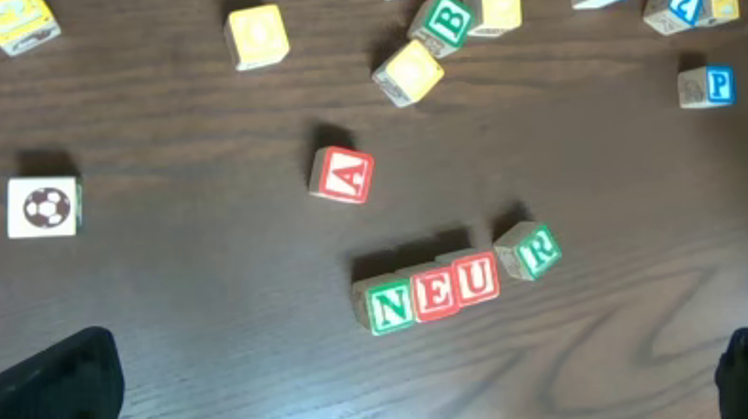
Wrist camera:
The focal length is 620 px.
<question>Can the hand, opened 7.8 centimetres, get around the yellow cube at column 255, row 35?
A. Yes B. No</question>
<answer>A</answer>
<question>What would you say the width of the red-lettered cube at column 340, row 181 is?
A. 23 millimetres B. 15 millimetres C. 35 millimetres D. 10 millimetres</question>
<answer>C</answer>
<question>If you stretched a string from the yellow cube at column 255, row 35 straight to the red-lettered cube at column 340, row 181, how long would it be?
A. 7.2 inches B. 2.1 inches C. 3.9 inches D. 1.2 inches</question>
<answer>C</answer>
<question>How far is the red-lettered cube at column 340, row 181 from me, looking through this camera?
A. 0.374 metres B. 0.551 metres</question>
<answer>A</answer>
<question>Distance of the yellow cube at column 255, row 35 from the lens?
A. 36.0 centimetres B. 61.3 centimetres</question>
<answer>A</answer>
